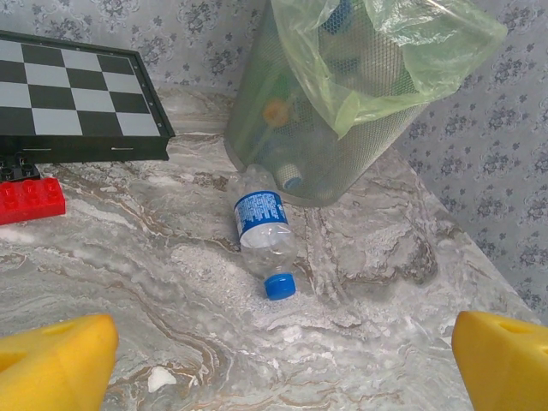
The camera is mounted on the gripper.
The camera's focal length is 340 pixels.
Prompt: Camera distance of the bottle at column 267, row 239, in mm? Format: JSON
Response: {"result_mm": 347}

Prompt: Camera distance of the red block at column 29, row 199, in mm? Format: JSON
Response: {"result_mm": 294}

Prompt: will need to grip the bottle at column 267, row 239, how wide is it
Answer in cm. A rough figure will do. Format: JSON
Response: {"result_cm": 5}

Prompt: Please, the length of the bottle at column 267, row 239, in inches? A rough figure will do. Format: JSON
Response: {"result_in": 6}

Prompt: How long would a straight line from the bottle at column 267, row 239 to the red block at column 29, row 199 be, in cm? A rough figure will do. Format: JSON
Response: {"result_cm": 22}

